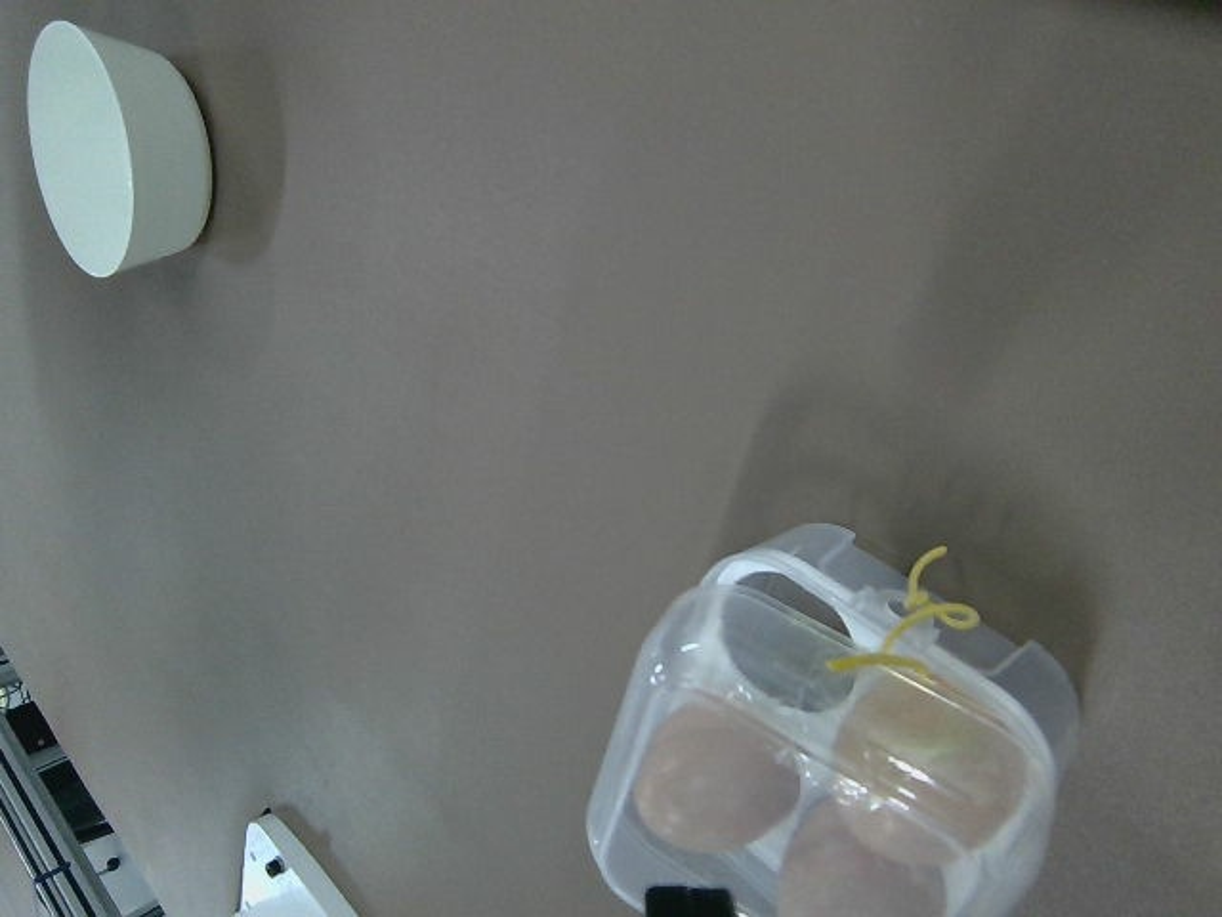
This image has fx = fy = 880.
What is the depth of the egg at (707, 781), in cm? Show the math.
True size ≈ 4.2 cm
Edge pixels: (652, 744), (774, 826)
Size in the image = √((774 - 652)² + (826 - 744)²) = 147 px
Depth = focal length × true size / size in the image = 880 × 4.2 / 147 = 25.1 cm
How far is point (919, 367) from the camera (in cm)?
23.1
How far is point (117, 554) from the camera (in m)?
0.671
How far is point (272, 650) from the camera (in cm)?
53.0
